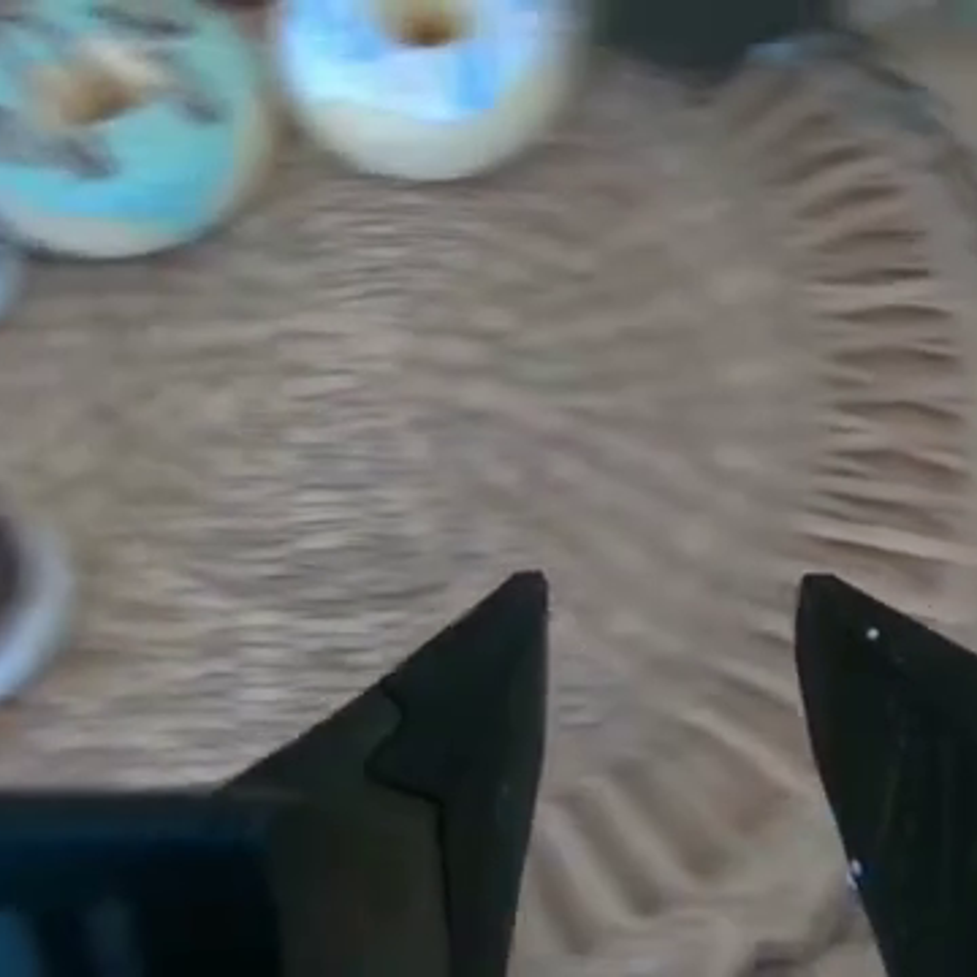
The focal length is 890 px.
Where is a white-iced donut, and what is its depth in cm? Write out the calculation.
Position in the image: (427, 80)
Edge pixels: (286, 89), (568, 89)
Size in the image = 568 - 286 = 282 px
Actual size: about 7.7 cm
Distance = focal length * actual size / size in the image = 890 * 7.7 / 282 = 24.3 cm
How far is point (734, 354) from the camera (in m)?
0.240
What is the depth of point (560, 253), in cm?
24.9
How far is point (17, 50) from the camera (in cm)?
23.0
